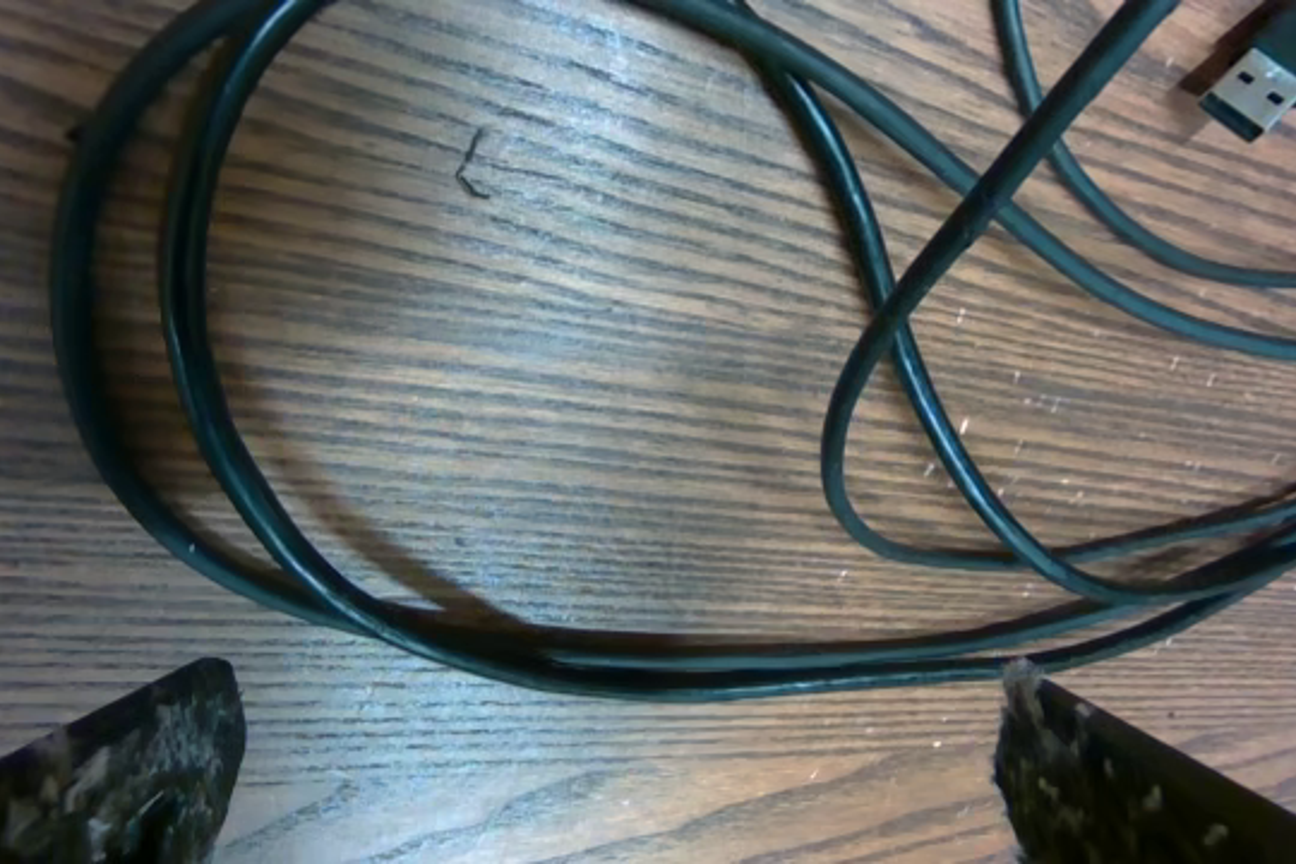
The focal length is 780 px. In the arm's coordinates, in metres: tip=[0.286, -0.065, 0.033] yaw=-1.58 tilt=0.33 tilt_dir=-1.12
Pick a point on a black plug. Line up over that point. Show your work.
Black plug: pixel (1282, 75)
Spot straight below the gripper: (550, 551)
Offset right in the image ~ 0.128 m
Offset up in the image ~ 0.080 m
Image right, in the arm's axes = (cos(yaw), sin(yaw)) = (cos(-1.58), sin(-1.58)) = (-0.009, -1.000)
Image up, in the arm's axes = (-sin(yaw), cos(yaw)) = (1.000, -0.009)
Move = offset right * image right + offset up * image up = 0.128 * (-0.009, -1.000) + 0.080 * (1.000, -0.009) = (0.079, -0.129) m
Target = tip + move = (0.286, -0.065) + (0.079, -0.129) = (0.365, -0.194) m
Distance to move = sqrt(0.079**2 + (-0.129)**2) = 0.151 m
Lined up already (within 0.02 m)? 0.151 >= 0.02, so no
